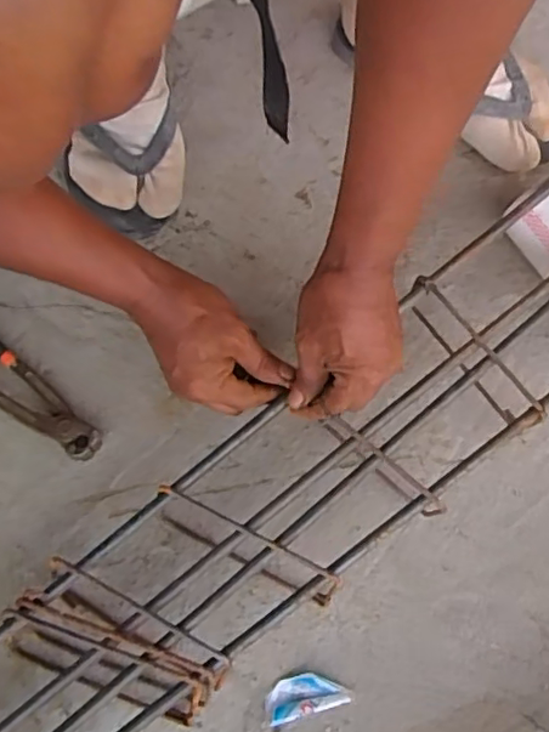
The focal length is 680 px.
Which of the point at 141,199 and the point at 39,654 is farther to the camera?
the point at 141,199

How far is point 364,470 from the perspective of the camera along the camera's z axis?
487mm

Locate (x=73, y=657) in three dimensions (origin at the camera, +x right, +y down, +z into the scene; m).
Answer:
(-0.150, 0.217, 0.512)

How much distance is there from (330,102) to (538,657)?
52.6 centimetres

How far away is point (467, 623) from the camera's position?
51.4cm

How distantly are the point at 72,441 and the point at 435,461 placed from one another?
294 millimetres

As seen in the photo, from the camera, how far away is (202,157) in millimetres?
646

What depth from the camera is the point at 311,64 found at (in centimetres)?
68.4

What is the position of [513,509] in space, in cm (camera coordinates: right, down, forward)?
(19.2, 11.5, 53.8)

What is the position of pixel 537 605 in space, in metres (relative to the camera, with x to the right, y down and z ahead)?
(0.204, 0.185, 0.516)

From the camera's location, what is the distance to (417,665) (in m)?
0.506

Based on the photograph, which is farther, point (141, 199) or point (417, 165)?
point (141, 199)

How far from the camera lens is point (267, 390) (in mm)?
501

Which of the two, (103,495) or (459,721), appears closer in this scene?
(459,721)

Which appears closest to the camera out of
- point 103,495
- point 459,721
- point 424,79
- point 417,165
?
point 424,79

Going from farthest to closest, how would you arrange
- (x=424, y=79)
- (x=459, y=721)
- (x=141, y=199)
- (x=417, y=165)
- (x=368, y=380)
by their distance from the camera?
(x=141, y=199)
(x=459, y=721)
(x=368, y=380)
(x=417, y=165)
(x=424, y=79)

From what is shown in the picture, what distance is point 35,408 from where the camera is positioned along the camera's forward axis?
56.3 cm

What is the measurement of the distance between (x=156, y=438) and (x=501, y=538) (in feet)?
0.952

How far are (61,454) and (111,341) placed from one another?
0.339 feet

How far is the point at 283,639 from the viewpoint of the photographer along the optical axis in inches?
20.15

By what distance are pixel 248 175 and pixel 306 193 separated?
0.190ft

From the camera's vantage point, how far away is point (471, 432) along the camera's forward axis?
0.560 meters

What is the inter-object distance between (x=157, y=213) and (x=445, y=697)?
46.1 centimetres
